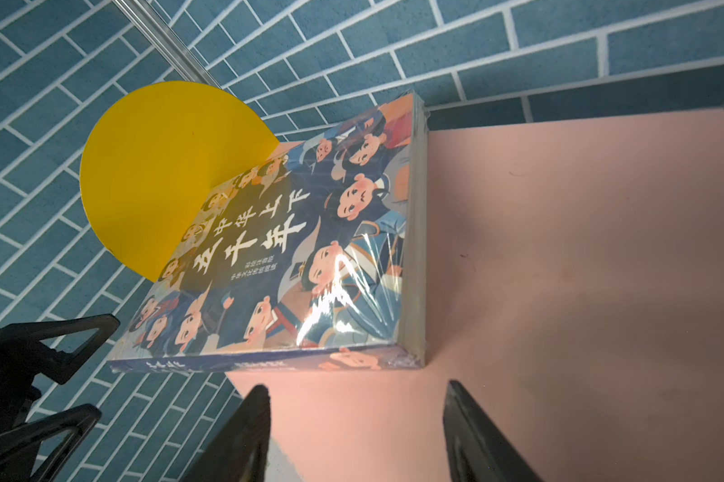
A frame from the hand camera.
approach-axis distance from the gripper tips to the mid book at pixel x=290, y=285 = 7 cm
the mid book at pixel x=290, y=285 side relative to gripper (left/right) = left
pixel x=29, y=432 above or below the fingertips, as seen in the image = below
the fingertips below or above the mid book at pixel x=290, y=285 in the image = below
